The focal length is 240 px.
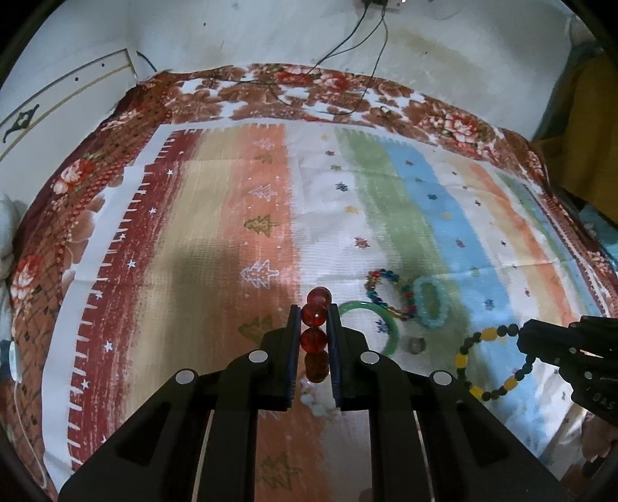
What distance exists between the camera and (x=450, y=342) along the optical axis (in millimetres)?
240

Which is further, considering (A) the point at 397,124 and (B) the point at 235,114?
(A) the point at 397,124

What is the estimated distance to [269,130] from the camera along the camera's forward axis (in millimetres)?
466

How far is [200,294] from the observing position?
230mm

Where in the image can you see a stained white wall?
(231,35)

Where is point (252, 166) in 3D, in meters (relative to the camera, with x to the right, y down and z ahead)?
(-0.102, -0.151, 0.375)

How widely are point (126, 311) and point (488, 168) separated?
1.003m

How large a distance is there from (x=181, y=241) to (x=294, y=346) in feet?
0.800

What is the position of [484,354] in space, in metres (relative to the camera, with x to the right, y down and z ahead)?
(0.225, 0.130, 0.232)

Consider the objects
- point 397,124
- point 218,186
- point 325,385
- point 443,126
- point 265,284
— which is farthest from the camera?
point 443,126

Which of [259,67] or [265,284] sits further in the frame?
[259,67]

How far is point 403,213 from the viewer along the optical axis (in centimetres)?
36.8

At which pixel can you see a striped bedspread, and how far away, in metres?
(404, 216), 0.364 metres

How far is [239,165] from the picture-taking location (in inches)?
14.68

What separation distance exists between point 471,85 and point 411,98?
1.351 feet

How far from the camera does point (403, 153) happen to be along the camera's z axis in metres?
0.509

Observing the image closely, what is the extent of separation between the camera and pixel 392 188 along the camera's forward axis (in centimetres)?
40.7

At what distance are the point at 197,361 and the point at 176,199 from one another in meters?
0.238

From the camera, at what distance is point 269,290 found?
249 millimetres
